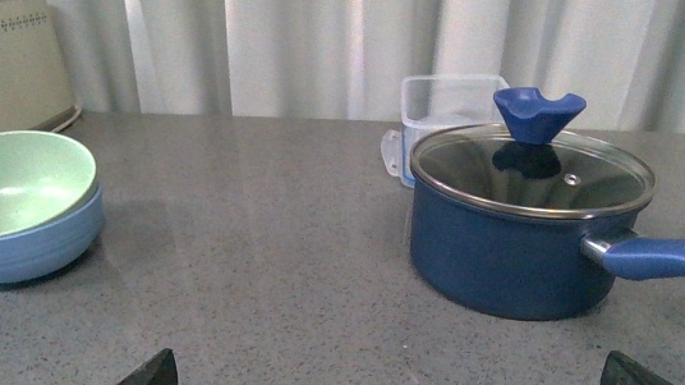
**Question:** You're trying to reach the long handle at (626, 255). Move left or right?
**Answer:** right

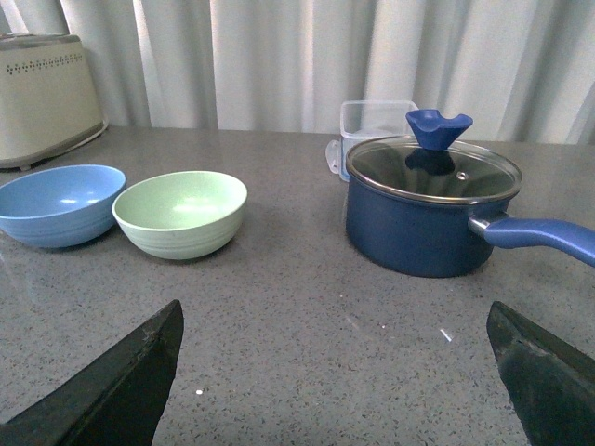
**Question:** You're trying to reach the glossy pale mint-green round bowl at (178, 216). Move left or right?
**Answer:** left

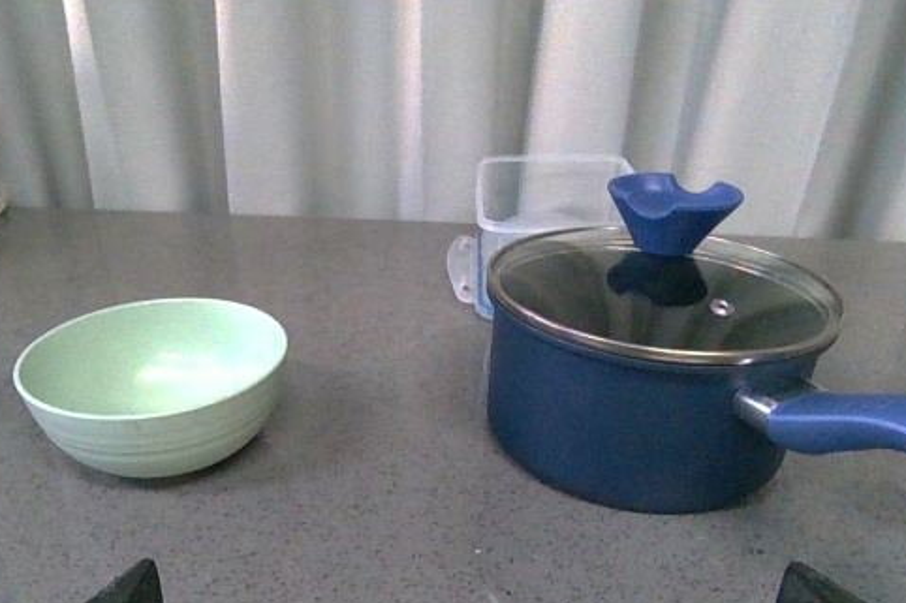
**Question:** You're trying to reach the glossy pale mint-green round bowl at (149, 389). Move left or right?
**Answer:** left

